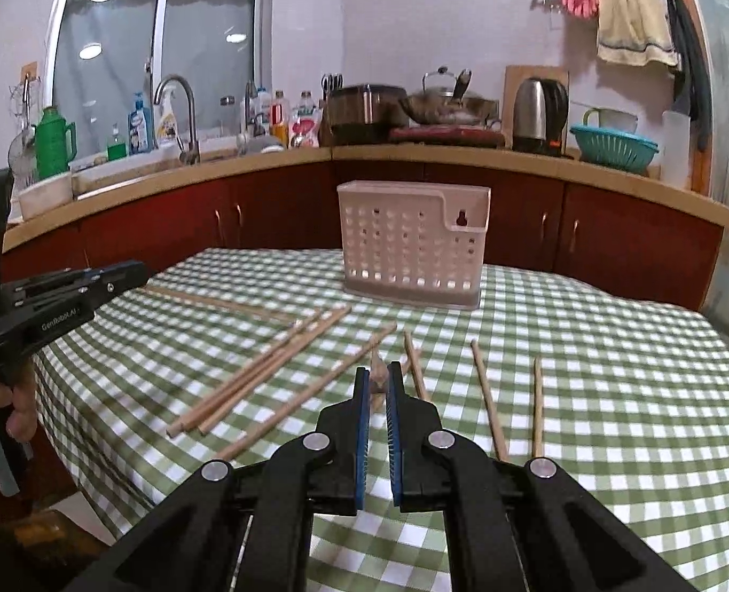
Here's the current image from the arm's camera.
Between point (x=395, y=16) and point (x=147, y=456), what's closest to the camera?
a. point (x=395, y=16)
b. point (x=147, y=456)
b
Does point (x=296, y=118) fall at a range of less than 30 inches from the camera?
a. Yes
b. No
b
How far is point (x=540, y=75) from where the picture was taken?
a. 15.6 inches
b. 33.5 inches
b
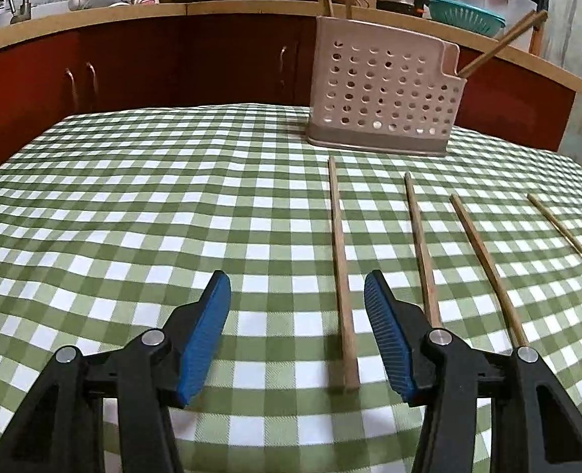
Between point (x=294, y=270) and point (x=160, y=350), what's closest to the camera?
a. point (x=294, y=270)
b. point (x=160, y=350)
b
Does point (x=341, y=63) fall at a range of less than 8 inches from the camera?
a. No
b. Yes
a
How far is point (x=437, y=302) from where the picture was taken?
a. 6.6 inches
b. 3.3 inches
a
